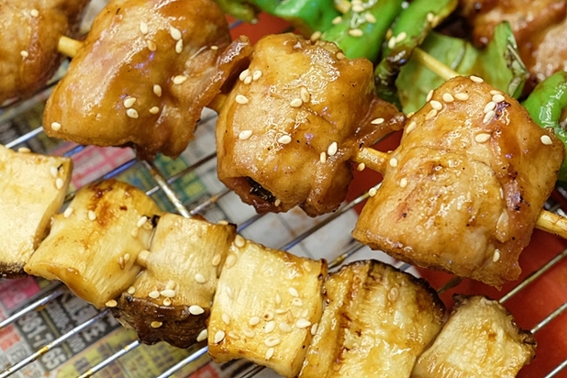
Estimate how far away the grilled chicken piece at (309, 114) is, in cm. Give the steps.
Opposite edges: (366, 58), (249, 204)
Physical size: about 5.1 cm
Apparent size = sqrt((366 - 249)^2 + (204 - 58)^2) = 187 px
Focal length: about 760 px
Distance from the camera = focal length * physical size / apparent size = 760 * 5.1 / 187 = 20.7 cm
